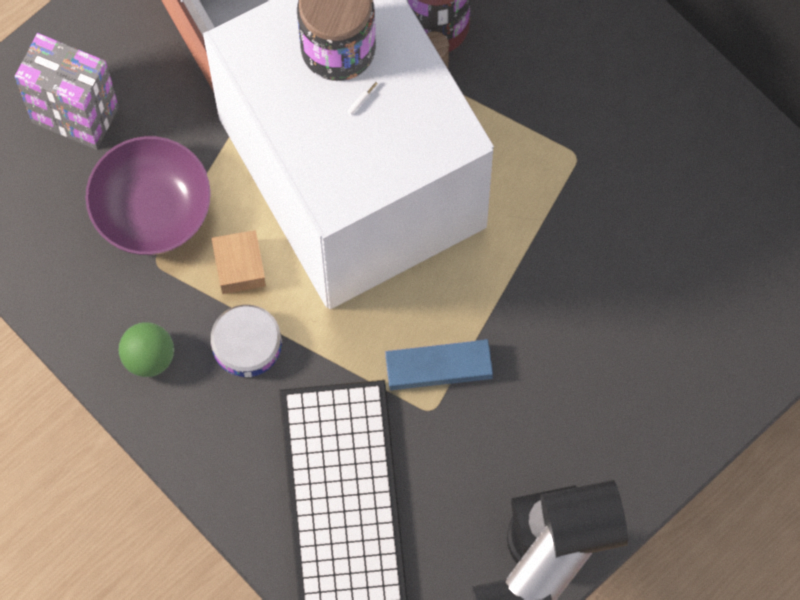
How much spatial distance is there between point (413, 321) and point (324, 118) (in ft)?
1.096

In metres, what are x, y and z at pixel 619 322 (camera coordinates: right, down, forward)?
(0.270, 0.028, 3.314)

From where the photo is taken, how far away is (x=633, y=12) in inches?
135.37

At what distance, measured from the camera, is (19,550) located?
3926 mm

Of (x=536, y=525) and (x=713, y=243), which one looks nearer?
(x=536, y=525)

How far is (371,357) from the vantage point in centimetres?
330.2

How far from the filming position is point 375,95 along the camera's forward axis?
311.1 cm

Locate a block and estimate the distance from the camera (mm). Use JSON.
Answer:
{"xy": [238, 262], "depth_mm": 3301}

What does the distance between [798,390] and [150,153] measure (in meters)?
0.854

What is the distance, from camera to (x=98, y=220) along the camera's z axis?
3326 millimetres

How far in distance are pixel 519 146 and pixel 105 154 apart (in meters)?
0.518

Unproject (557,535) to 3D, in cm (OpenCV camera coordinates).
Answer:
(16.0, 23.9, 272.9)

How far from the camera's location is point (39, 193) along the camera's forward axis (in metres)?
3.368

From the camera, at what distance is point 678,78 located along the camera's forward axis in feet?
11.191

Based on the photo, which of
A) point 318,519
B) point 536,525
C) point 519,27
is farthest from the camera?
point 519,27

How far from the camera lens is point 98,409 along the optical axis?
328.4 centimetres

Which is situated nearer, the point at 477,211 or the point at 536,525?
the point at 536,525

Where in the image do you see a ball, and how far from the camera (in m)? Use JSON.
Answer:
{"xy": [146, 349], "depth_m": 3.238}

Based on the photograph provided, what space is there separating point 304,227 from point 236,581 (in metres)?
0.921
